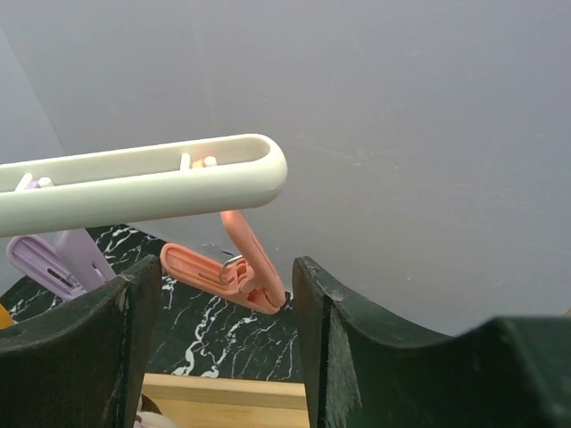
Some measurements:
Query: A point further along the ray from the orange clip at [243, 280] past the purple clip at [79, 254] lies on which side of the purple clip at [79, 254], right or left?
Result: left
Query: After spinning the image a half circle, would the purple clip at [79, 254] lie right or left of centre?
Result: right
